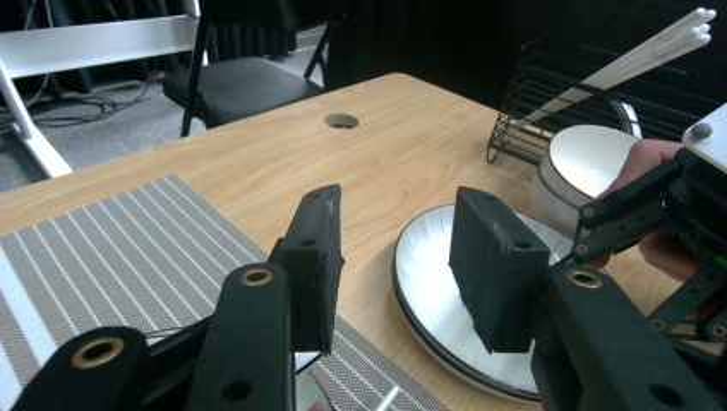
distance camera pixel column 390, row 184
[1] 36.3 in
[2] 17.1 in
[2] 17.1 in
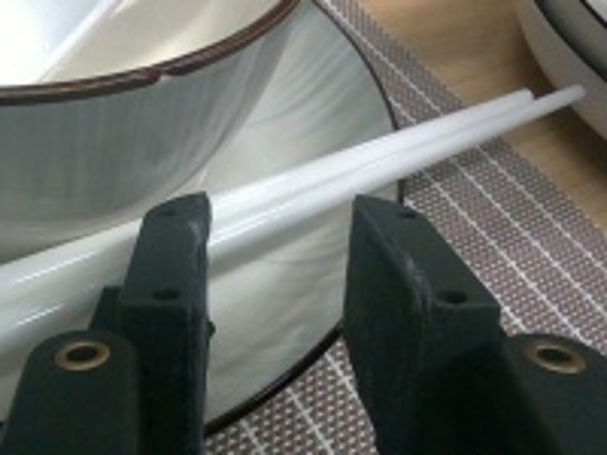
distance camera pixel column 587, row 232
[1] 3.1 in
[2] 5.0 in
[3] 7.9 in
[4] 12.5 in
[3] 7.9 in
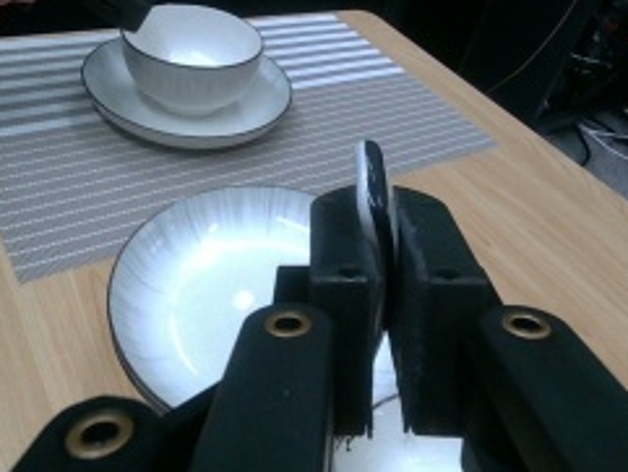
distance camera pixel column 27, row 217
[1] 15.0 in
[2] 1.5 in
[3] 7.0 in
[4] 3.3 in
[1] 15.0 in
